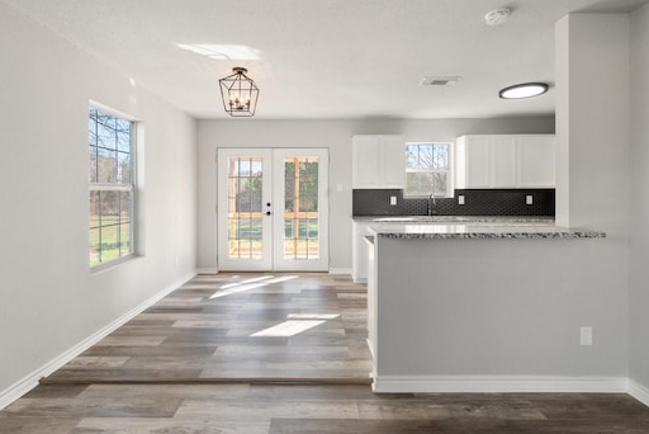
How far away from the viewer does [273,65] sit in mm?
3655

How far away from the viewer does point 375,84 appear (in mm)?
4353

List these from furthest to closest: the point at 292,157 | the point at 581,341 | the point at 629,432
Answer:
1. the point at 292,157
2. the point at 581,341
3. the point at 629,432

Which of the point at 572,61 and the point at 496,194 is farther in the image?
the point at 496,194

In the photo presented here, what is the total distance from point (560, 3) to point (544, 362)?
85.7 inches

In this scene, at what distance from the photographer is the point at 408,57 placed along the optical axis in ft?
11.5

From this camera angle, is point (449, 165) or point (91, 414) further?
point (449, 165)

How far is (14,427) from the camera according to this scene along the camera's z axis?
2313 mm

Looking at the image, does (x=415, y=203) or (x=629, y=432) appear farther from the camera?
(x=415, y=203)

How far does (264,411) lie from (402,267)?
3.84 feet

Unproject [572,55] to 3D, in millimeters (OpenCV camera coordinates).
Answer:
(1559, -1019, 2709)

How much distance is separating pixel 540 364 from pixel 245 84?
11.5 feet

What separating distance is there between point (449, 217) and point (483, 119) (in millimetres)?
1572

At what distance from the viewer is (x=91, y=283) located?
3505 mm

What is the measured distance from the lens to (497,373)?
9.02ft

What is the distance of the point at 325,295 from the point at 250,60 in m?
2.85

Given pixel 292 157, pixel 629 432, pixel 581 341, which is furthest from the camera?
pixel 292 157

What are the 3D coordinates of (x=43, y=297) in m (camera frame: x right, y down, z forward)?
(-1.87, 0.53, 2.87)

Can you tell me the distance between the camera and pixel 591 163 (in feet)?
8.91

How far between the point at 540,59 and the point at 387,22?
159 centimetres

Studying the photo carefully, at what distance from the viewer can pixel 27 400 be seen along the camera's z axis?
2.60 m

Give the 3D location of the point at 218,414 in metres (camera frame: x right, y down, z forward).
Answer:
(-0.59, 1.10, 2.45)

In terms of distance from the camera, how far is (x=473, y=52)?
3.40 metres
